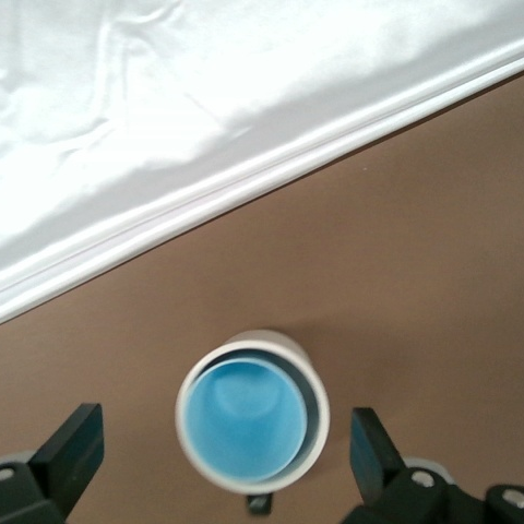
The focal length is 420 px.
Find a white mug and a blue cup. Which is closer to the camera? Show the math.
White mug: at (188, 384), depth: about 26.6 cm
Blue cup: at (242, 419), depth: about 30.6 cm
Depths: 26.6 < 30.6
Answer: white mug
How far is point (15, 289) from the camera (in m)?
0.357
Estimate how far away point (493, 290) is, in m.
0.328
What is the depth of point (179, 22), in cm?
35.3
